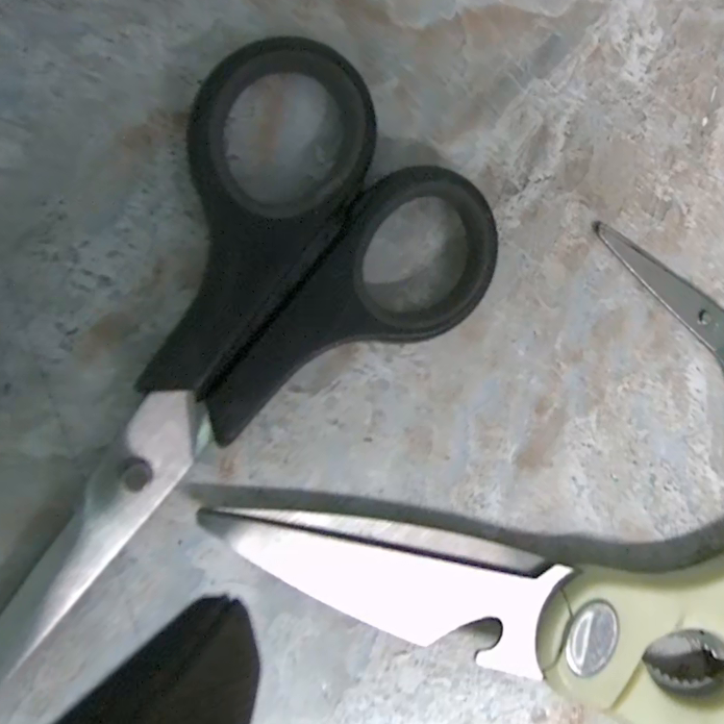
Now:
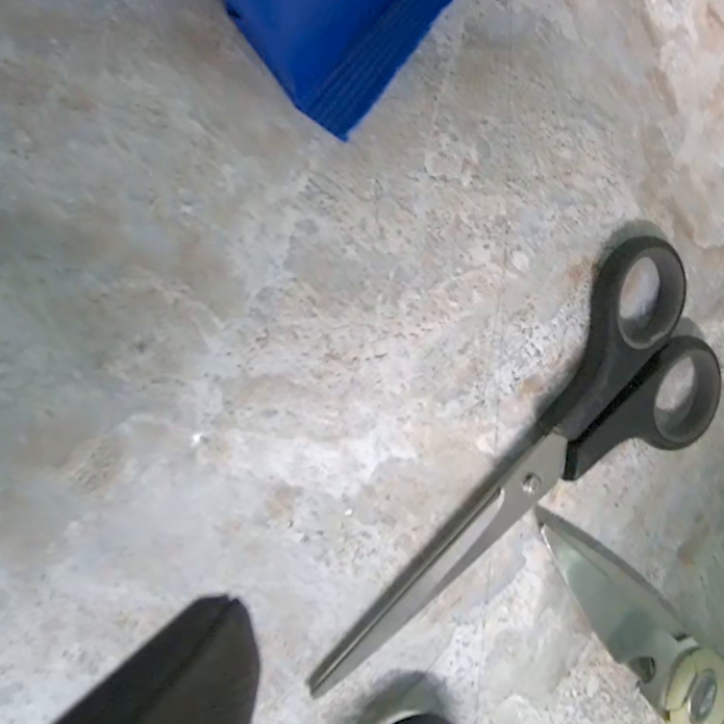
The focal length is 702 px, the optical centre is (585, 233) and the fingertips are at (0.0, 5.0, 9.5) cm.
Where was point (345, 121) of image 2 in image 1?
out of view
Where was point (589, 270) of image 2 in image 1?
[171, 126]
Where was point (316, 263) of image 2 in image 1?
out of view
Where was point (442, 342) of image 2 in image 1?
out of view
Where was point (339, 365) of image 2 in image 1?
out of view
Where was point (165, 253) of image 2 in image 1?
out of view
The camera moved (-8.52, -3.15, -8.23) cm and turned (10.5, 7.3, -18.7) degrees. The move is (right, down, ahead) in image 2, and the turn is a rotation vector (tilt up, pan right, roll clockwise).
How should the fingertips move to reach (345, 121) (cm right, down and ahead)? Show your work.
Match in image 1: out of view, so can't triangulate
Depth ≈ 14.4 cm
Right of the camera = (x - centre x) × depth / focal length = (345 - 585) × 14.4 / 702 = -4.9 cm
Down from the camera = (y - centre y) × depth / focal length = (121 - 233) × 14.4 / 702 = -2.3 cm
From the fingertips = (right, down, depth) - fingertips = (-4.9, -2.3, 14.4) - (0.0, 5.0, 9.5) = (-4.9, -7.3, 4.9) cm
Would the fingertips close on that exact spot? no
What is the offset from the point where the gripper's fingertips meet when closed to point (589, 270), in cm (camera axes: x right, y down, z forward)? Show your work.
Match in image 1: (171, 126)
Lens distortion: small
Corrected for the turn = (171, 126) rotated by (-10.5, -7.3, 18.7) degrees = (97, 101)
Disparity in x = 97 - 589 = -492 px
Pixels from centre = 97 - 585 = -488 px
Depth = (focal length × move right - pixels from centre × move ahead) / disparity = (702 × (-8.52) - (-488) × (-8.23)) / (-492) = (-5981.04 - 4016.24) / (-492) = -9997.28 / (-492) = 20.3 cm
Right of the camera = (x - centre x) × depth / focal length = (589 - 585) × 20.3 / 702 = 0.1 cm
Down from the camera = (y - centre y) × depth / focal length = (270 - 233) × 20.3 / 702 = 1.1 cm
From the fingertips = (right, down, depth) - fingertips = (0.1, 1.1, 20.3) - (0.0, 5.0, 9.5) = (0.1, -3.9, 10.8) cm
Would the fingertips close on that exact spot? no
